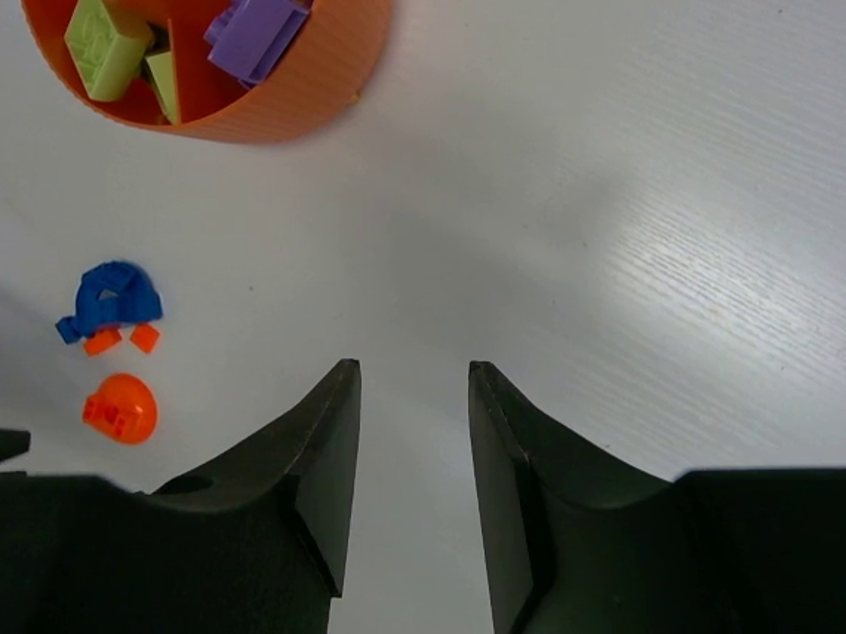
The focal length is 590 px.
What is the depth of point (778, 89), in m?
0.256
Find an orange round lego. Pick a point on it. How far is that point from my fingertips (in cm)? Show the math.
Where the fingertips would meet: pixel (413, 373), depth: about 14.9 cm
Orange round lego: pixel (122, 408), depth: about 36.5 cm
Ahead = object depth - fingertip depth = 36.5 - 14.9 = 21.6 cm
Right of the fingertips: about -18.7 cm
Down from the fingertips: about 5.4 cm
Distance = sqrt(ahead^2 + right^2 + down^2) = sqrt(21.6^2 + (-18.7)^2 + 5.4^2) = 29.1 cm
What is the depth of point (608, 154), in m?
0.278
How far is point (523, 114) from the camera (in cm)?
28.7
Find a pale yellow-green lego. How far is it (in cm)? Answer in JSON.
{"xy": [108, 40], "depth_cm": 23.5}
